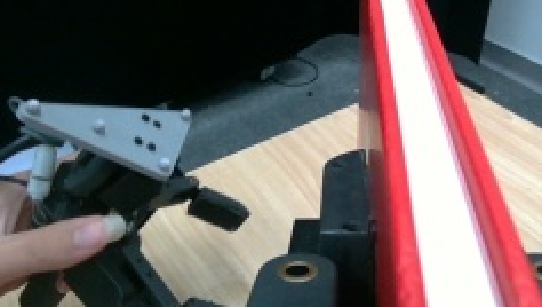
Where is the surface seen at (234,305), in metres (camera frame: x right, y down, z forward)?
(-0.026, 0.112, 0.373)

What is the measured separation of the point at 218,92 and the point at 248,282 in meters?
1.485

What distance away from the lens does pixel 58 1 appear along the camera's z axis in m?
1.253

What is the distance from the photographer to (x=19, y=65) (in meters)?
1.291

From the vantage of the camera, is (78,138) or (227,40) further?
(227,40)

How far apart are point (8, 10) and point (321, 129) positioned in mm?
968

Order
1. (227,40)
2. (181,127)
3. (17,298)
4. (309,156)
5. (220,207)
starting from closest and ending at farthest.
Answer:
(181,127)
(220,207)
(17,298)
(309,156)
(227,40)

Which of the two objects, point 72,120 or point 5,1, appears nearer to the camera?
point 72,120

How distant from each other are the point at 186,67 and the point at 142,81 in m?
0.133

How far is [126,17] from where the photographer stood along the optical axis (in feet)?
4.472

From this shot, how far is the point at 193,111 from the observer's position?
1.753 m

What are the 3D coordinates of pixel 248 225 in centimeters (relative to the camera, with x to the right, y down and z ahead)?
(-1.8, 6.2, 43.7)

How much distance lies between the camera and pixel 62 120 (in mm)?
251

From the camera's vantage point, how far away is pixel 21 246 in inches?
10.27

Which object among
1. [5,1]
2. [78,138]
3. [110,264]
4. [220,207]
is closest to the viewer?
[78,138]

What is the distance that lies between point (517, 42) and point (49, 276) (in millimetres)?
1729

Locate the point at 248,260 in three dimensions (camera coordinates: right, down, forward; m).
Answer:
(-0.017, 0.086, 0.406)

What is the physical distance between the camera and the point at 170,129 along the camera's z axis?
28.9 cm

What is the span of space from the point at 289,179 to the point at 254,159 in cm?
5.0

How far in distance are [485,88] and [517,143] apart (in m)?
1.295

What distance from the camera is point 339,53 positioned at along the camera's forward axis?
197.9 centimetres

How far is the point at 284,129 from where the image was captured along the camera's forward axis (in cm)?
161.5

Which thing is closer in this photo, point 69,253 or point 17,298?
point 69,253
